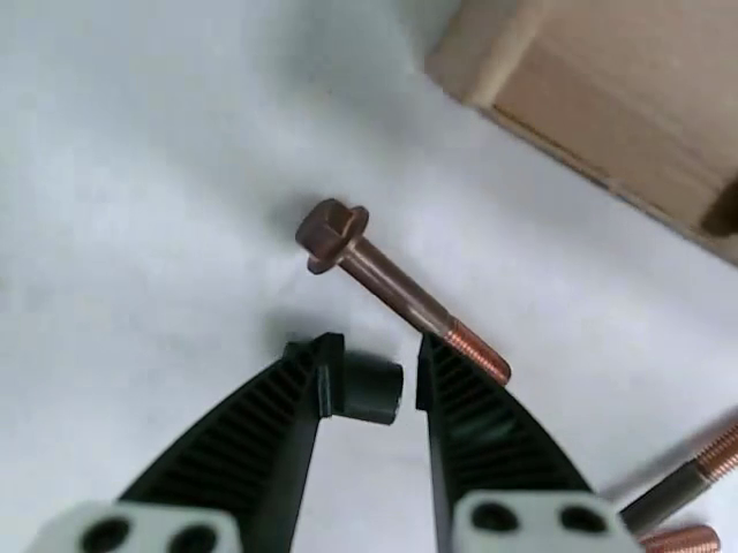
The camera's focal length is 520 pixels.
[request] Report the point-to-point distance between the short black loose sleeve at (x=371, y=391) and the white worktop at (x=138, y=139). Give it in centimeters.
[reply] 8.9
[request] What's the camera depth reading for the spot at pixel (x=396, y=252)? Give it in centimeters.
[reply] 14.4
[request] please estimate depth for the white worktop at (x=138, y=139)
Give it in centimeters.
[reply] 13.1
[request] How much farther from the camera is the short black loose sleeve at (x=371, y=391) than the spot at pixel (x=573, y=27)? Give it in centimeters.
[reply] 2.5
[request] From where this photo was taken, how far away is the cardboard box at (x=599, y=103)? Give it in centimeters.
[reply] 12.5
